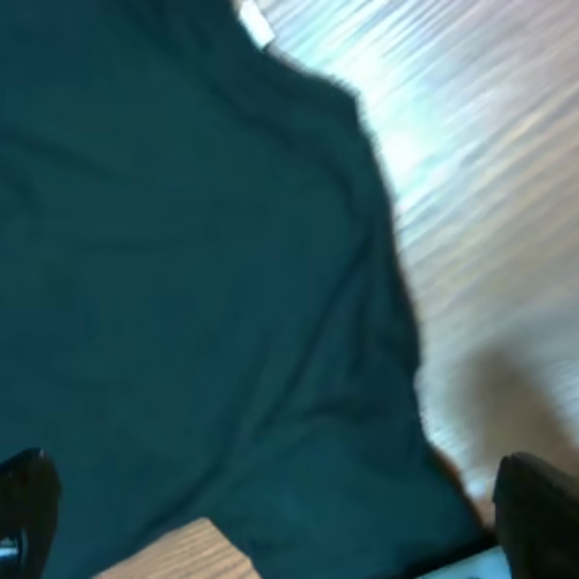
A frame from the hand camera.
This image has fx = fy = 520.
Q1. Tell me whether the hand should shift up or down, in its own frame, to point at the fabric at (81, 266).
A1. Down

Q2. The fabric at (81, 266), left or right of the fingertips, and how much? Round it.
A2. Left: 14 centimetres

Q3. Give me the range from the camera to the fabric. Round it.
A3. Roughly 36 centimetres

